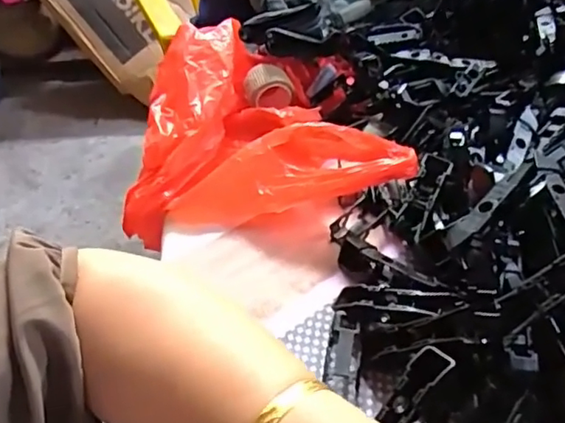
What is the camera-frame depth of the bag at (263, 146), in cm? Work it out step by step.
Edge pixels: (143, 148), (414, 150)
True span across the view ≈ 19.4 cm
Span in pixels = sqrt((414 - 143)^2 + (150 - 148)^2) = 271 px
Focal length ≈ 580 px
Depth = focal length * true span / span in pixels = 580 * 19.4 / 271 = 41.5 cm
